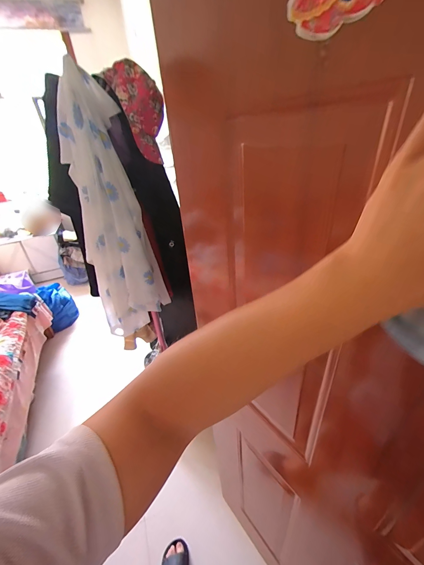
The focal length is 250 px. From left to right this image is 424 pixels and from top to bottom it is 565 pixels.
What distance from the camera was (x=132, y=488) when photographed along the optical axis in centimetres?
22.4

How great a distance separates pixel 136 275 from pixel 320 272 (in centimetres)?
73.9

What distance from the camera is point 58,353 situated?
2.18 meters

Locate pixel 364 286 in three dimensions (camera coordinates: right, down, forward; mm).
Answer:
(110, 3, 181)

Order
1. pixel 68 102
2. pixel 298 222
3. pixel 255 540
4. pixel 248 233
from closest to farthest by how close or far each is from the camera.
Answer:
1. pixel 298 222
2. pixel 248 233
3. pixel 68 102
4. pixel 255 540

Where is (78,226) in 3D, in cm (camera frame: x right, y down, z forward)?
(-47.2, -19.8, 88.8)

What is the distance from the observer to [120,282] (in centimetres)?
86.5

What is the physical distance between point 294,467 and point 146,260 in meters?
1.07

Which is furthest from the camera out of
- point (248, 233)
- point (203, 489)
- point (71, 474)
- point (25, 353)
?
point (25, 353)

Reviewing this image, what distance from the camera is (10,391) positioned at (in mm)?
1342

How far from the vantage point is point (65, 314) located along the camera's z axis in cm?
233.2

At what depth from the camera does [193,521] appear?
1.10 metres

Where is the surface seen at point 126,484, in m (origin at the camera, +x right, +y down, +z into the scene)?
(-0.077, 0.182, 0.225)

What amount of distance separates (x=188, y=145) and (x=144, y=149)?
428 millimetres

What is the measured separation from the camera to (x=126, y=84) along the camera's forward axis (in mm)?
710

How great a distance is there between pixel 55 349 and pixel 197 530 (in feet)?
5.81

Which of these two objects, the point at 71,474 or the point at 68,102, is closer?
the point at 71,474

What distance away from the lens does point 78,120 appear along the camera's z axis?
654 millimetres

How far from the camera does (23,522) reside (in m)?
0.17

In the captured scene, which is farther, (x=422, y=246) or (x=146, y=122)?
(x=146, y=122)

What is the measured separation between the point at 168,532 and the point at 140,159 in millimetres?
1500

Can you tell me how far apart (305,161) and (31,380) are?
73.02 inches
